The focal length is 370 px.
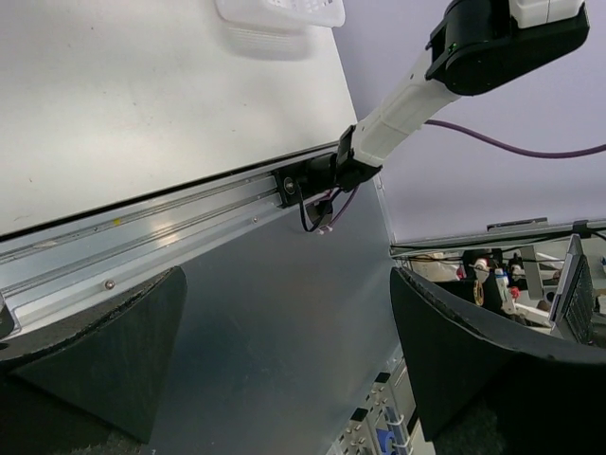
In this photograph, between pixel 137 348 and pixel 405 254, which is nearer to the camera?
pixel 137 348

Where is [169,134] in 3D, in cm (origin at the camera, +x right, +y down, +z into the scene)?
(-17.2, -12.8, 48.6)

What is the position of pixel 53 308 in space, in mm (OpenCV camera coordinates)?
(-241, 75, 359)

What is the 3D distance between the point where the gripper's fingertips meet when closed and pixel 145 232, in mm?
346

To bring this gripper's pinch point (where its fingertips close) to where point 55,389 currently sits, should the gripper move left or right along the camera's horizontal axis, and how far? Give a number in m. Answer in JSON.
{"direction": "left", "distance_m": 0.043}

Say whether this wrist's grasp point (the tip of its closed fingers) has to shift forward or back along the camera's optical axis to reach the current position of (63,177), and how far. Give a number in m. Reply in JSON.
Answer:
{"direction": "forward", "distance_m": 0.231}

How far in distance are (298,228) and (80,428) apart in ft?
1.961

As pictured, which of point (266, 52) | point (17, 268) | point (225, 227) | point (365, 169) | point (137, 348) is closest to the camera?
point (137, 348)

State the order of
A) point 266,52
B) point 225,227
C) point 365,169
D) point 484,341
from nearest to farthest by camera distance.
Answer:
point 484,341 < point 225,227 < point 365,169 < point 266,52

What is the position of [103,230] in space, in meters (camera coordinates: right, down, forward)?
(-0.216, -0.001, 0.406)

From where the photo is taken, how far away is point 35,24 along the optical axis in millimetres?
377

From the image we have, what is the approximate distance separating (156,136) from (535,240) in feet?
2.472

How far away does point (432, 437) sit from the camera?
4.10 inches

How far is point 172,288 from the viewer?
135 millimetres

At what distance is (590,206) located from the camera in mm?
727

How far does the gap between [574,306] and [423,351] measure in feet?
2.598

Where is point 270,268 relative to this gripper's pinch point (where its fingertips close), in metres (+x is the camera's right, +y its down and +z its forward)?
(-0.045, 0.043, 0.456)

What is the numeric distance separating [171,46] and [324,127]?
36.2 cm

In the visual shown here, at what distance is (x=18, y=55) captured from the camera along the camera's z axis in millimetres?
361

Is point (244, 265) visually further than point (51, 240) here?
Yes

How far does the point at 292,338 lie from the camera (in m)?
0.623

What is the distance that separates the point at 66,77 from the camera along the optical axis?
0.393m

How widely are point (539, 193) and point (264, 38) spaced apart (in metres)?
0.634

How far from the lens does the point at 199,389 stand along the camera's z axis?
474mm

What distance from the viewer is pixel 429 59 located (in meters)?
0.429

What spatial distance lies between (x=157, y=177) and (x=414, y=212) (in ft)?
2.186
